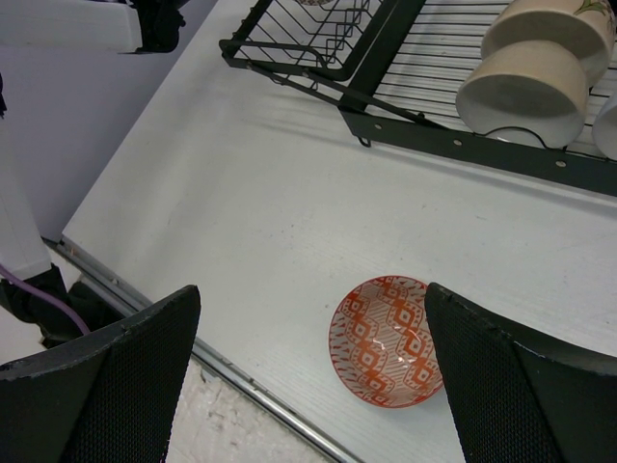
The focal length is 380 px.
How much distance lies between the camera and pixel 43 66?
0.656m

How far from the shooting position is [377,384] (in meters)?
0.359

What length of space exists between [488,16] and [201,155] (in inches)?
18.36

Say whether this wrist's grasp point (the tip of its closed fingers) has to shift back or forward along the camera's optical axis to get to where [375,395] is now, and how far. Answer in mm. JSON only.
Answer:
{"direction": "forward", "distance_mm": 186}

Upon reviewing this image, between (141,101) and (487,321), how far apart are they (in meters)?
0.881

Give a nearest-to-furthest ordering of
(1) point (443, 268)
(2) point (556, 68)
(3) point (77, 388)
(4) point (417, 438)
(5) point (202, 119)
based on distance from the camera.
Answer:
(3) point (77, 388)
(2) point (556, 68)
(4) point (417, 438)
(1) point (443, 268)
(5) point (202, 119)

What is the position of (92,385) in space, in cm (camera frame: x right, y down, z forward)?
(-4.5, 3.0, 7.6)

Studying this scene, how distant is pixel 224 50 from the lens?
19.18 inches

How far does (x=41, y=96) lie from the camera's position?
668 mm

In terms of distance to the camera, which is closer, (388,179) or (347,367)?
(347,367)

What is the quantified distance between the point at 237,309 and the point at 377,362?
0.198 meters

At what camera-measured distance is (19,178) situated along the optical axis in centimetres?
44.9

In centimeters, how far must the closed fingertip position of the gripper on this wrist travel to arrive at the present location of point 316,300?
30.0

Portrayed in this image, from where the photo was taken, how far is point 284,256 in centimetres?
48.6

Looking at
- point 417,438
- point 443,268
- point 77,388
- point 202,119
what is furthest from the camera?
point 202,119

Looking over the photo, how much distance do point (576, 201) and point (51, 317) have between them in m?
0.641

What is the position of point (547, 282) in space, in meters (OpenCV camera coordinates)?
(0.215, 0.041, 0.350)

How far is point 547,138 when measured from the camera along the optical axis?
36.2 centimetres

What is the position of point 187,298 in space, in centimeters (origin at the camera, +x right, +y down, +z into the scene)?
(-4.5, 2.1, 13.2)

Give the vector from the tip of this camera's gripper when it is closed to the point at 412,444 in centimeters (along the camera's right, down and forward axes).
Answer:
(9.0, 17.3, 19.8)

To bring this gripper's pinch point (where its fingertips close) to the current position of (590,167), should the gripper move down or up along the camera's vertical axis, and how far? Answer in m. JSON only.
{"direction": "up", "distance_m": 0.077}

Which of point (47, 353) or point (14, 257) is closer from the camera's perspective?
point (47, 353)

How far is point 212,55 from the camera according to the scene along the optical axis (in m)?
0.736

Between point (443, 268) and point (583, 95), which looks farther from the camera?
point (443, 268)

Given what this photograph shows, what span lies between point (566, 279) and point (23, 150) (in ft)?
2.784

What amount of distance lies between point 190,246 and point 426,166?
13.89 inches

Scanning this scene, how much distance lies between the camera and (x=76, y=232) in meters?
0.707
